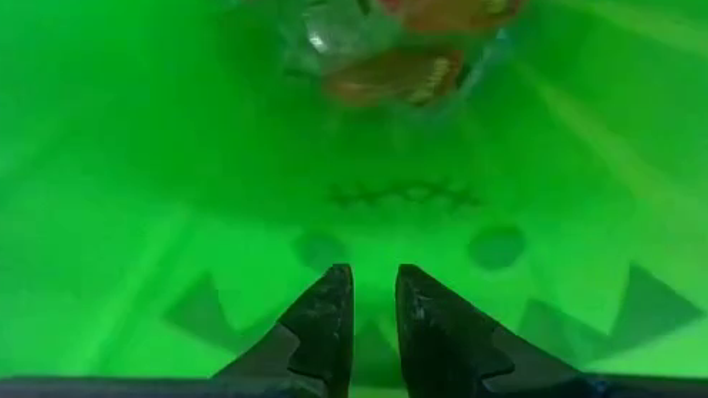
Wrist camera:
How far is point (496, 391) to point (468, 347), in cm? 1.1 cm
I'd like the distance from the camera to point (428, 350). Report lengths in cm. 7.9 cm
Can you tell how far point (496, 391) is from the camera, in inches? 2.2 in
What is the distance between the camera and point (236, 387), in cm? 3.4 cm
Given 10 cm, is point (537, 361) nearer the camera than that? yep
